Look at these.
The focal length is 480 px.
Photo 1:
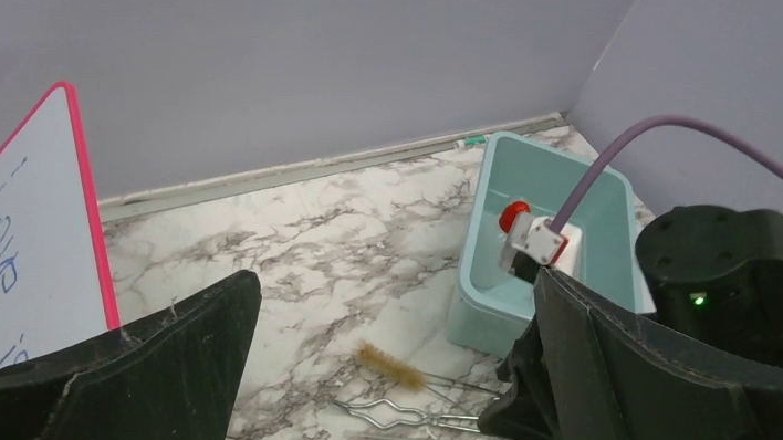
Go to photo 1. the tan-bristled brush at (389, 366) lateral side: left
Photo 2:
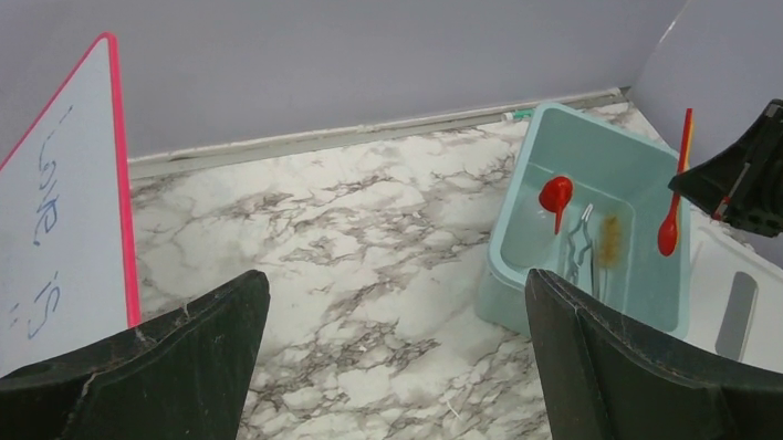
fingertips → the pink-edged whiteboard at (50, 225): 0.384 metres
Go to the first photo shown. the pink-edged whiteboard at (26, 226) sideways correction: 0.309 metres left
